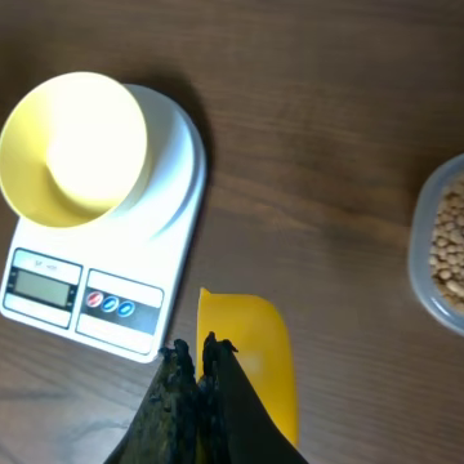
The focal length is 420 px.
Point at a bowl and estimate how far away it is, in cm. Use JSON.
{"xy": [71, 152], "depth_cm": 35.0}
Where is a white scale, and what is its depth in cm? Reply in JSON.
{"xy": [92, 281], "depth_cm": 34.7}
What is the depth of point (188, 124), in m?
0.339
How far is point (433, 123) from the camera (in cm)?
33.1
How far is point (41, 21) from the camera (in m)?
0.428
